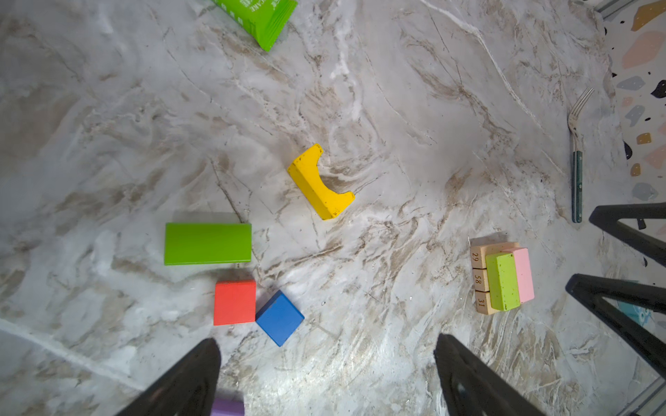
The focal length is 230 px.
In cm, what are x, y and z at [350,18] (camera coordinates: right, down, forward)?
(2.5, -21.0, 26.3)

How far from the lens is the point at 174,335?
0.590ft

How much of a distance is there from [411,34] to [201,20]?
240 millimetres

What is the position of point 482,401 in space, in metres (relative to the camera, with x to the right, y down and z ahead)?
(0.043, 0.047, 0.065)

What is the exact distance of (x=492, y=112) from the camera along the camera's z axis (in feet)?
1.110

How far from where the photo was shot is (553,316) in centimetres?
35.2

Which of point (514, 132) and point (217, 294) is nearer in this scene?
point (217, 294)

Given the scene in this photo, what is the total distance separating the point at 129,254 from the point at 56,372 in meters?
0.079

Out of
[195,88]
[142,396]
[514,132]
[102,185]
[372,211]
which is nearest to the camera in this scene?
[142,396]

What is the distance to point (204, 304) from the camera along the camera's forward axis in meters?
0.189

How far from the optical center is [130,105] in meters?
0.181

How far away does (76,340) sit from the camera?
0.523 feet

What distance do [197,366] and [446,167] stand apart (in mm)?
311

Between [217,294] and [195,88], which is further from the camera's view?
[195,88]

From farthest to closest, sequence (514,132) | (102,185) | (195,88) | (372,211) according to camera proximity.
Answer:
(514,132), (372,211), (195,88), (102,185)

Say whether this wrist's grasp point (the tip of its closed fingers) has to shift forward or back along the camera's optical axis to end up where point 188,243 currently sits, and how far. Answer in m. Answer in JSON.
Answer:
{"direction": "forward", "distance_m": 0.080}

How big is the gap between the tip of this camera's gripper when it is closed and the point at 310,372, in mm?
145

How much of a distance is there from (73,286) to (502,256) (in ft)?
1.317

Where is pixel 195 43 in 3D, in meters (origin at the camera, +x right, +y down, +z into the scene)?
(-0.115, -0.142, 0.202)

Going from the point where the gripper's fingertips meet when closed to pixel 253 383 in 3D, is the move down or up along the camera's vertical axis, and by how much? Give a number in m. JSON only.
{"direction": "down", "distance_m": 0.078}

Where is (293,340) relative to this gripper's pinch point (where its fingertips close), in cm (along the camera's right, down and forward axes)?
(-3.1, 5.2, 11.7)

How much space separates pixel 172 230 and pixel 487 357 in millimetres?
373

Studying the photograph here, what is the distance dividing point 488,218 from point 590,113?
0.356m

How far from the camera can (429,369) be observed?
0.262 m

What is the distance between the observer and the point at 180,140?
192 mm

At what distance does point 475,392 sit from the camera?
0.068 metres

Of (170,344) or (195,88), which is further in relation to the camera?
(195,88)
